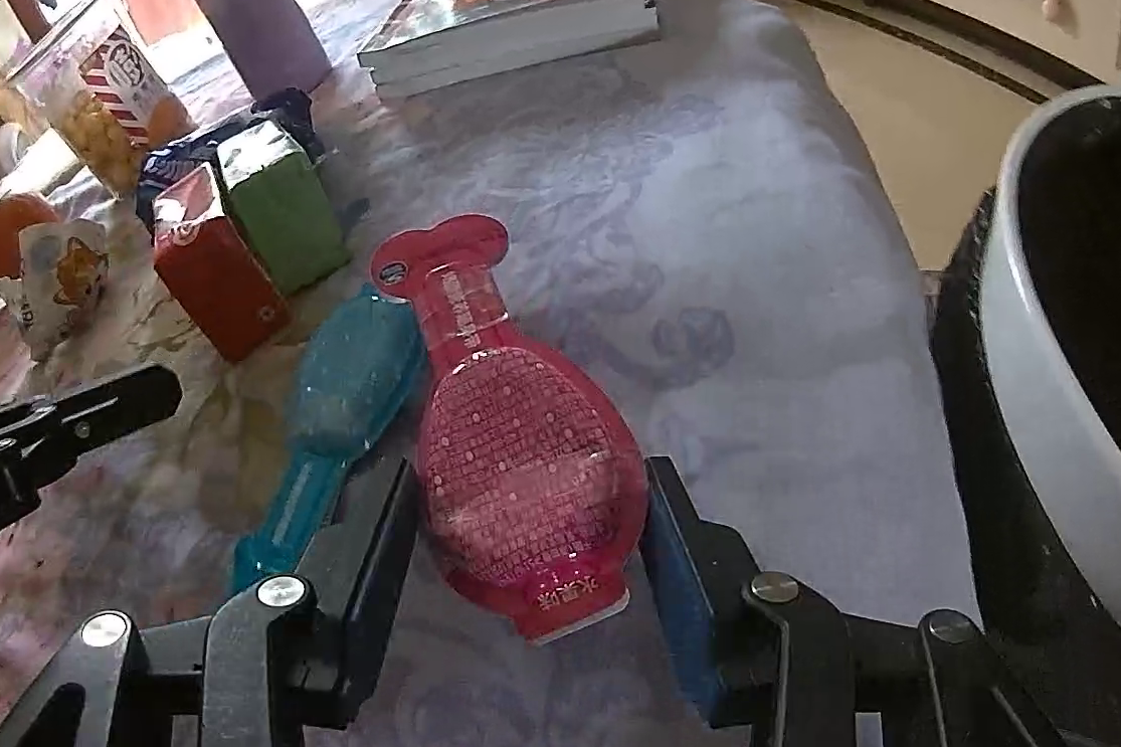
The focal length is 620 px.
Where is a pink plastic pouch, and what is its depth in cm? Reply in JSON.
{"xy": [533, 478], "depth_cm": 10.2}
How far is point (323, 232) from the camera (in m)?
0.212
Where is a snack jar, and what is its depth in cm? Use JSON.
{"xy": [91, 78], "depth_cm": 33.0}
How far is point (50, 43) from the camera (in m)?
0.303
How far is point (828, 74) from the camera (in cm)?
102.6
